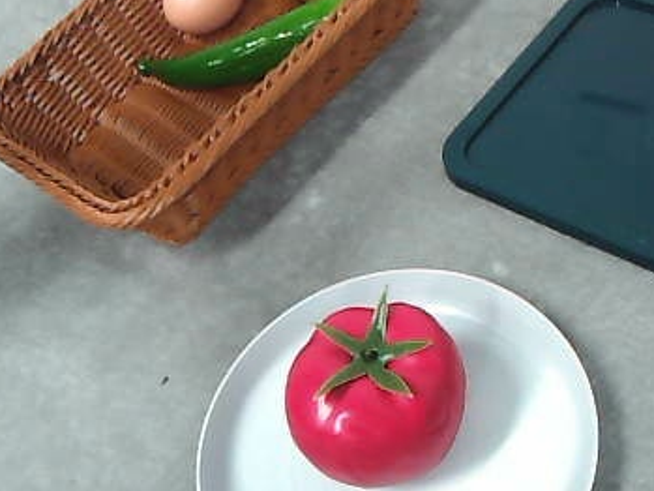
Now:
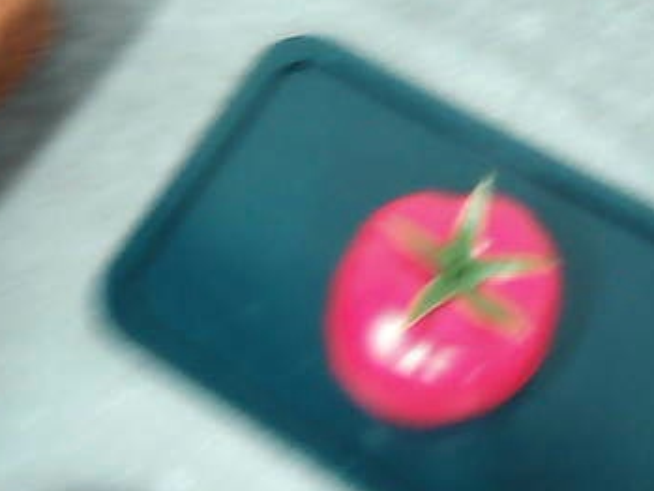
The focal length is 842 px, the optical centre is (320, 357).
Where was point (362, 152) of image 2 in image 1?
[649, 50]
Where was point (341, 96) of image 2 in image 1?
[631, 19]
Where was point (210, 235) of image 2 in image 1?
[528, 112]
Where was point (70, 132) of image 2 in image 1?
[424, 67]
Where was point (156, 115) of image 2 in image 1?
[487, 50]
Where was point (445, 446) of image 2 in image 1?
out of view
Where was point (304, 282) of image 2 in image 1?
[603, 133]
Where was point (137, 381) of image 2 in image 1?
[471, 207]
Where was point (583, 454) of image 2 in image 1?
out of view
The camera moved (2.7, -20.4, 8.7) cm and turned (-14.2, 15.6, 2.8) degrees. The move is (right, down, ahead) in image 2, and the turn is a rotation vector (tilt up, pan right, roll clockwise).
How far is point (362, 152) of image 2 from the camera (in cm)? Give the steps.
In image 1: (649, 50)
Lens distortion: small
With the camera's turn undone = (649, 50) rotated by (14.2, -15.6, -2.8) degrees = (408, -196)
Disparity in y = -196 - 152 = -348 px
Pixels from centre = -196 - 357 = -553 px
Depth = (focal length * move down - pixels from centre * move ahead) / disparity = (842 * (-20.4) - (-553) * 8.7) / (-348) = (-17176.8 - (-4811.1)) / (-348) = -12365.7 / (-348) = 35.5 cm
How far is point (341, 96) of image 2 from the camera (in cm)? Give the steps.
In image 1: (631, 19)
Lens distortion: small
With the camera's turn undone = (631, 19) rotated by (14.2, -15.6, -2.8) degrees = (390, -236)
Disparity in y = -236 - 96 = -332 px
Pixels from centre = -236 - 357 = -593 px
Depth = (focal length * move down - pixels from centre * move ahead) / disparity = (842 * (-20.4) - (-593) * 8.7) / (-332) = (-17176.8 - (-5159.1)) / (-332) = -12017.7 / (-332) = 36.2 cm
